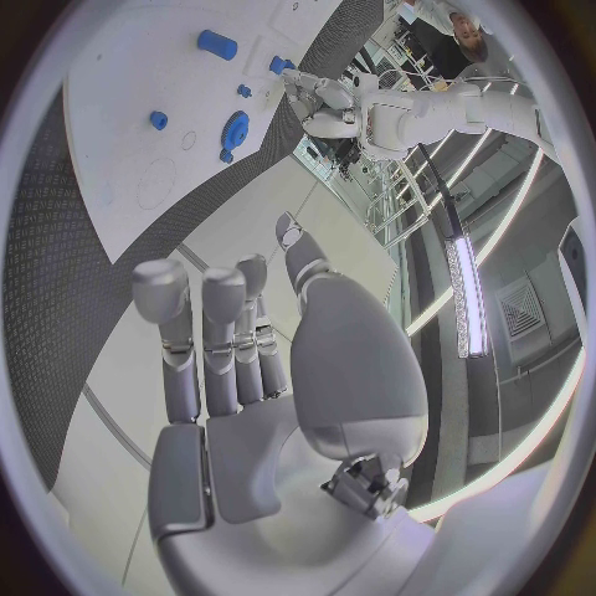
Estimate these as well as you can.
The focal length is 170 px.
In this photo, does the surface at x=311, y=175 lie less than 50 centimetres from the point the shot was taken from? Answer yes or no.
No.
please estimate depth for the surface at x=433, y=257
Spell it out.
Two hundred twelve centimetres.
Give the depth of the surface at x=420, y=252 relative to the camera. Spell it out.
Two hundred forty-three centimetres.
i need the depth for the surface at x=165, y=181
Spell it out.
Fifteen centimetres.
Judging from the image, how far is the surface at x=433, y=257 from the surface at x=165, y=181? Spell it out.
Three hundred eighteen centimetres.
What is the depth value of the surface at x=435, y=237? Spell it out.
Two hundred twenty centimetres.
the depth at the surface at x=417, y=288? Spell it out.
Two hundred twenty-four centimetres.
